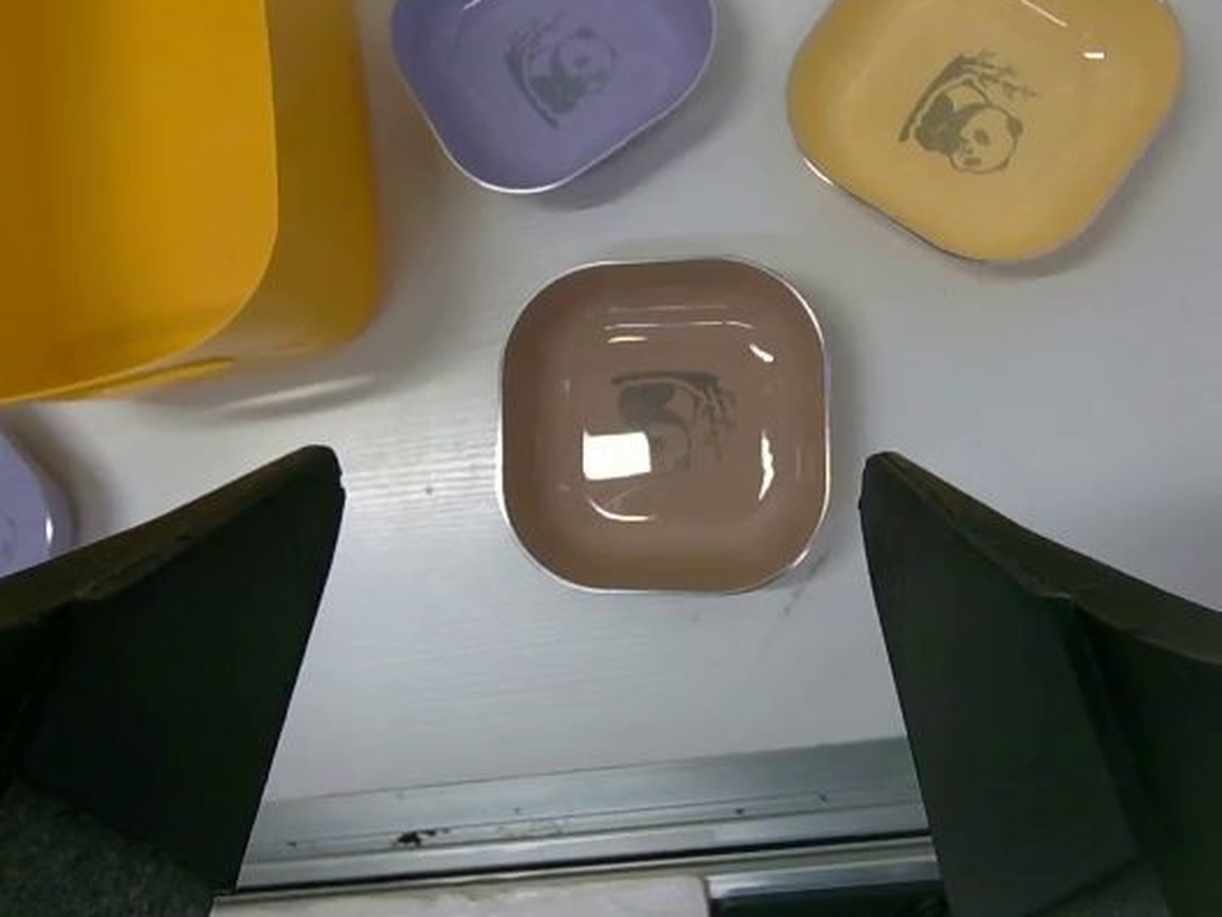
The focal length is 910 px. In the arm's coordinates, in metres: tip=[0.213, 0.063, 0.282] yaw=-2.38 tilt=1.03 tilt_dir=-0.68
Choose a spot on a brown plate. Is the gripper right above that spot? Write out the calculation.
Brown plate: pixel (665, 383)
Going straight down, the gripper lands at: (755, 483)
Offset right in the image ≈ -0.041 m
Offset up in the image ≈ 0.047 m
Image right, in the arm's axes = (cos(yaw), sin(yaw)) = (cos(-2.38), sin(-2.38)) = (-0.724, -0.690)
Image up, in the arm's axes = (-sin(yaw), cos(yaw)) = (0.690, -0.724)
Move = offset right × image right + offset up × image up = -0.041 × (-0.724, -0.690) + 0.047 × (0.690, -0.724) = (0.062, -0.006) m
Goal = tip + move = (0.213, 0.063) + (0.062, -0.006) = (0.275, 0.057) m
Length of the move = √(0.062² + (-0.006)²) = 0.062 m
Lined up (within 0.02 m)? 0.062 ≥ 0.02, so no
